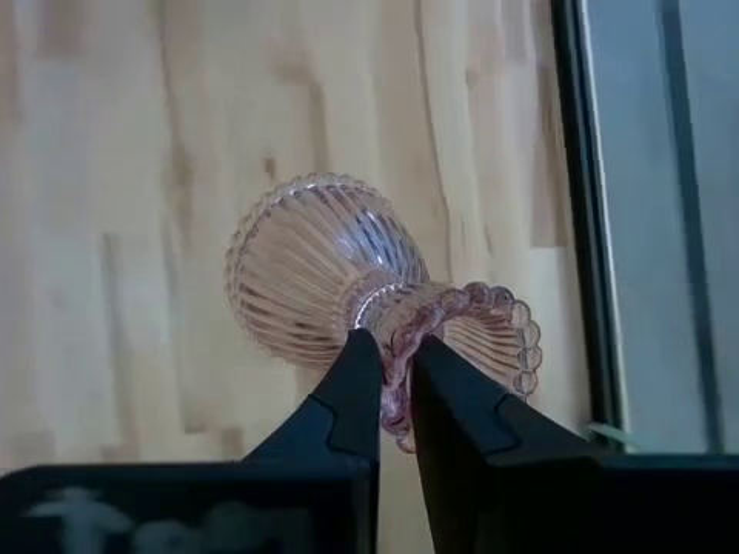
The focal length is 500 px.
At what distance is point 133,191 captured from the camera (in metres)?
0.36

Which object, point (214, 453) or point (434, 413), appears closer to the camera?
point (434, 413)

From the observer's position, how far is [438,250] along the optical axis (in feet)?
1.42

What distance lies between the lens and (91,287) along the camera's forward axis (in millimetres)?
352

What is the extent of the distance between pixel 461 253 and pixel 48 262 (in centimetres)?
32.0

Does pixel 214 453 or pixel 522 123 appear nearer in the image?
pixel 214 453

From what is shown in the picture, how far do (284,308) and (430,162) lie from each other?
306mm

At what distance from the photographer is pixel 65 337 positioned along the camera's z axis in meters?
0.35

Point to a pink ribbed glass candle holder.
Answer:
[327, 270]

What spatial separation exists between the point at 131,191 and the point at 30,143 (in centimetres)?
7.4

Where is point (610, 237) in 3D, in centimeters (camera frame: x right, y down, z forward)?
(22.2, -3.6, 46.9)

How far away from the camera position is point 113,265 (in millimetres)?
357

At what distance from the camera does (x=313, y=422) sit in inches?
2.62

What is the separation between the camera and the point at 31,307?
13.40 inches

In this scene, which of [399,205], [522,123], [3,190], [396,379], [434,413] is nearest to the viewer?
[434,413]

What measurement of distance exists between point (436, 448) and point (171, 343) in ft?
1.08

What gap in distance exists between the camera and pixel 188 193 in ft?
1.23

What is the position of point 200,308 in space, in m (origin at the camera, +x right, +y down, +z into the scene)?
(-0.127, 0.024, 0.375)
